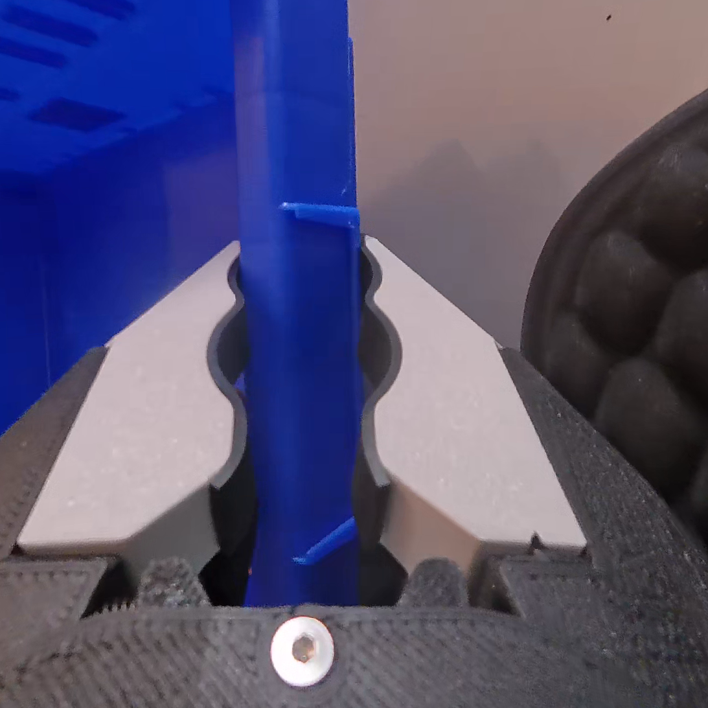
Work out whether point x=100, y=449 or point x=501, y=68 is the more distant one.
point x=501, y=68

Checking: how far is point x=512, y=488 from my camera right now (inches)? Roughly is fine.
3

Does point x=95, y=631 lie beyond 0.9 inches of the camera?
yes

Am I right that point x=286, y=342 is closer to the camera than point x=487, y=242, or not?
yes

Along the viewing direction, how far away is point x=550, y=163 (inches)? Roughly is fine.
5

Could you work out the distance between point x=512, y=488 and point x=95, y=631 (inches)? Roughly is fine.
2

